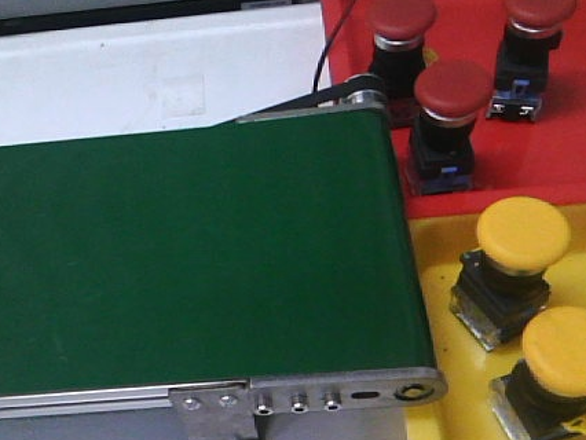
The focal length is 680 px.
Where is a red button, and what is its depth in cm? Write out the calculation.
Pixel: (399, 18)
Endpoints: (369, 19), (433, 19)
Apparent size = 433 - 369 = 64 px
True size ≈ 3.4 cm
Depth = focal length × true size / apparent size = 680 × 3.4 / 64 = 36.1 cm
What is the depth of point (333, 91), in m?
0.364
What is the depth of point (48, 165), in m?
0.355
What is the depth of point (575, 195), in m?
0.352
